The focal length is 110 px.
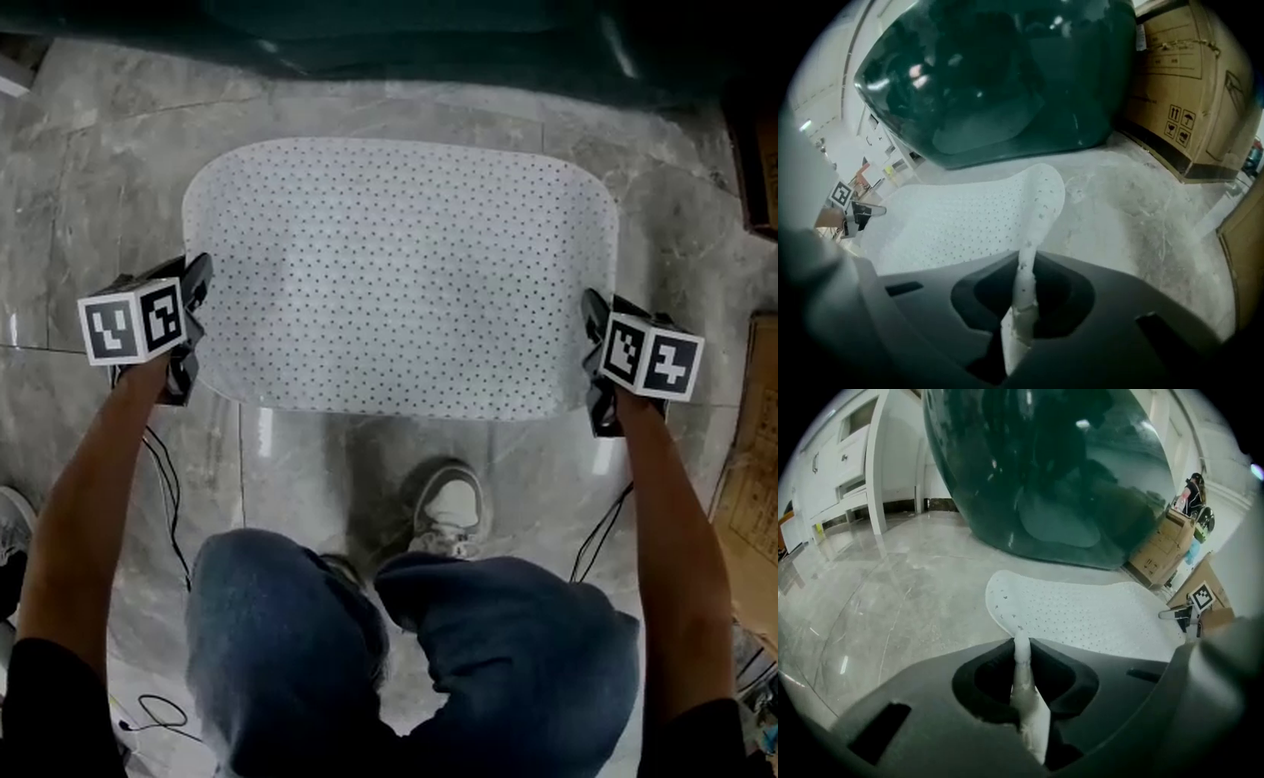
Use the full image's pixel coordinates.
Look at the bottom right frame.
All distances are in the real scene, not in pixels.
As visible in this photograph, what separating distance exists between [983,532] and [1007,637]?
1.018 ft

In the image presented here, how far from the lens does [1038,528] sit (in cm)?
29.1

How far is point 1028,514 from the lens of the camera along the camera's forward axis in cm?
25.7

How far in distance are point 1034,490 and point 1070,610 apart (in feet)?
0.901

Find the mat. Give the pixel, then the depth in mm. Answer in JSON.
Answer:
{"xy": [1081, 613], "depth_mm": 223}

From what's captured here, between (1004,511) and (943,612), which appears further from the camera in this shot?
(1004,511)

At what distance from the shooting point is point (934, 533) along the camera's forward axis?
36.5cm

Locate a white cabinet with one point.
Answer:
[846,472]

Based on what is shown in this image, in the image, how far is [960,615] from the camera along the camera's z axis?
0.178m

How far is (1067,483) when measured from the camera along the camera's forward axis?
0.204m

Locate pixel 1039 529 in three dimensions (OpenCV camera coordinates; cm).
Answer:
(5.0, -15.1, 29.4)

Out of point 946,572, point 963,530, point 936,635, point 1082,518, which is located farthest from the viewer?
point 963,530

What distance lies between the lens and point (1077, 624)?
202 millimetres

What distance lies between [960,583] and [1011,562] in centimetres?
15.9

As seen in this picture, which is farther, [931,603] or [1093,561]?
[1093,561]

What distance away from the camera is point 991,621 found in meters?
0.185

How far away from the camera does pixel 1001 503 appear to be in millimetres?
237

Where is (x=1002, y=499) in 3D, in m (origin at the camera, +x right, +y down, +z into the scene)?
(-0.047, -0.198, 0.229)

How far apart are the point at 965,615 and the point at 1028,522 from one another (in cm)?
26.0
